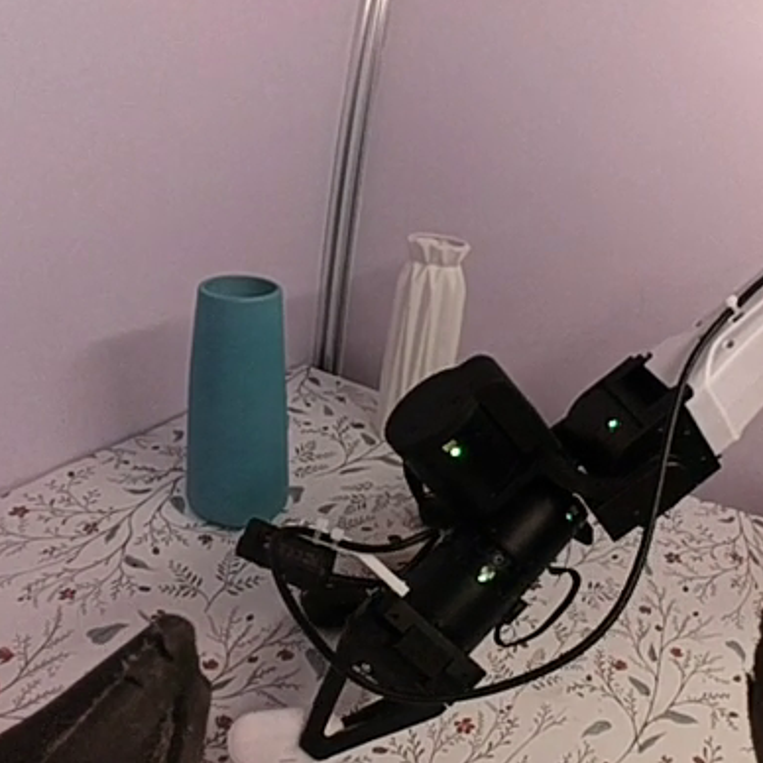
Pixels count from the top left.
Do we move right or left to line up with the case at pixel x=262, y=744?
Left.
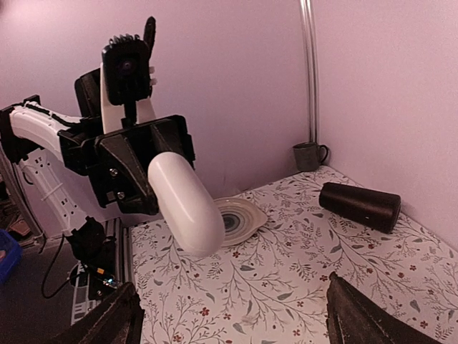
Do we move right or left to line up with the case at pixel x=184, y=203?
Left.
